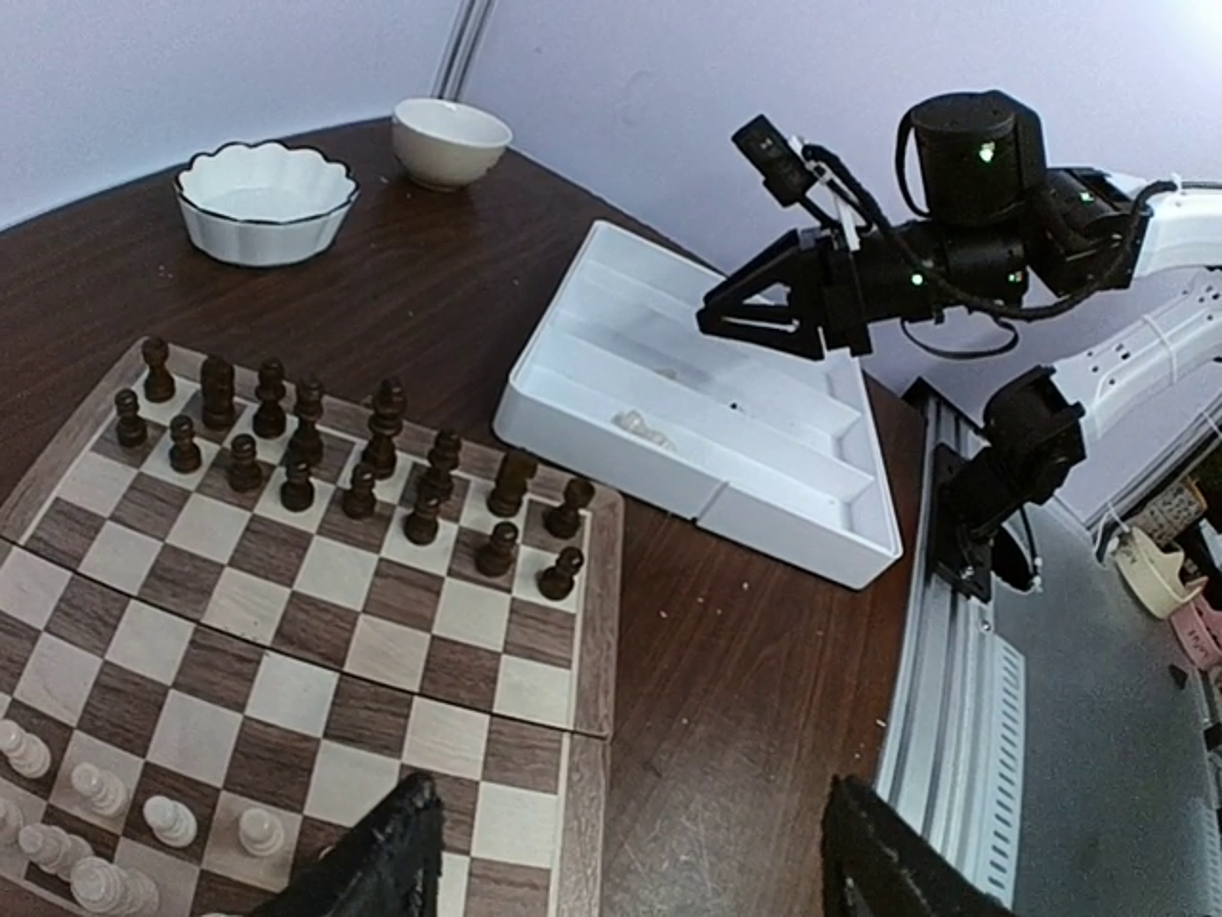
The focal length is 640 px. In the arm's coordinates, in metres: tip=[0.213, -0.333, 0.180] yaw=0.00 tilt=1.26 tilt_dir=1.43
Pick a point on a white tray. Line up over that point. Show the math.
White tray: at (770, 463)
Where the gripper would land: (467, 912)
Gap right in the image ≈ 0.169 m
Gap up in the image ≈ 0.307 m
Image right, in the arm's axes = (cos(yaw), sin(yaw)) = (cos(0.00), sin(0.00)) = (1.000, 0.000)
Image up, in the arm's axes = (-sin(yaw), cos(yaw)) = (0.000, 1.000)
Move = gap right * image right + gap up * image up = 0.169 * (1.000, 0.000) + 0.307 * (0.000, 1.000) = (0.169, 0.307) m
Target = tip + move = (0.213, -0.333) + (0.169, 0.307) = (0.382, -0.026) m
Distance to move = sqrt(0.169^2 + 0.307^2) = 0.350 m
Already lined up (within 0.02 m)? 0.350 >= 0.02, so no
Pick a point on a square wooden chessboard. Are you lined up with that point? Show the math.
Square wooden chessboard: at (231, 650)
Where the gripper would land: (467, 912)
Gap right in the image ≈ -0.109 m
Gap up in the image ≈ 0.073 m
Image right, in the arm's axes = (cos(yaw), sin(yaw)) = (cos(0.00), sin(0.00)) = (1.000, 0.000)
Image up, in the arm's axes = (-sin(yaw), cos(yaw)) = (0.000, 1.000)
Move = gap right * image right + gap up * image up = -0.109 * (1.000, 0.000) + 0.073 * (0.000, 1.000) = (-0.109, 0.073) m
Target = tip + move = (0.213, -0.333) + (-0.109, 0.073) = (0.104, -0.260) m
Distance to move = sqrt((-0.109)^2 + 0.073^2) = 0.131 m
Lined up (within 0.02 m)? 0.131 >= 0.02, so no
